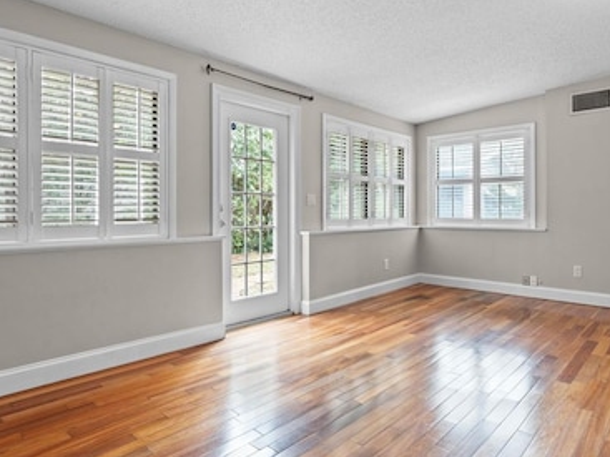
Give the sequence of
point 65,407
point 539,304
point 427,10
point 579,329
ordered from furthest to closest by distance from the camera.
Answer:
point 539,304, point 579,329, point 427,10, point 65,407

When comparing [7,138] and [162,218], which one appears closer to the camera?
[7,138]

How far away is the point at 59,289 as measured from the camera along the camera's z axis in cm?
288

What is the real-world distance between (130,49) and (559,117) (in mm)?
4645

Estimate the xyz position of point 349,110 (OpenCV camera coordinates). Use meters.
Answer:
(0.53, -1.42, 5.22)

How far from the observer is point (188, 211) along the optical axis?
3603mm

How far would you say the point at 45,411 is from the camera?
2.48 meters

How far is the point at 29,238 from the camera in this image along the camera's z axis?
109 inches

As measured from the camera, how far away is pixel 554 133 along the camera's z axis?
514cm

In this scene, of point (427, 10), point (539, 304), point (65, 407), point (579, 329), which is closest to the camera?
point (65, 407)

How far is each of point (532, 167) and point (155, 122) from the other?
173 inches

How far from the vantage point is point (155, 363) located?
126 inches

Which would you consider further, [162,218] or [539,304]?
[539,304]

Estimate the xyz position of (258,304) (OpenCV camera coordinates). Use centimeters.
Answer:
(-45, 72, 433)

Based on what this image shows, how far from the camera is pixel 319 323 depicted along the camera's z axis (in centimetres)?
428

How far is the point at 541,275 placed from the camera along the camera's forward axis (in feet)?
17.6

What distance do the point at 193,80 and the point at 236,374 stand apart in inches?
90.7

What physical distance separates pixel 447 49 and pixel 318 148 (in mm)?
1647

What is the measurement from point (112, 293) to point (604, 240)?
4952 mm

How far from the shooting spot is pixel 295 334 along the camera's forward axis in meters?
3.90

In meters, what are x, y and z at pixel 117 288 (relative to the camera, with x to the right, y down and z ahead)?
(-1.32, 0.41, 3.15)

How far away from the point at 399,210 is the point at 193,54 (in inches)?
144

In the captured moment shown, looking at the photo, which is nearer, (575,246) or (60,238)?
(60,238)
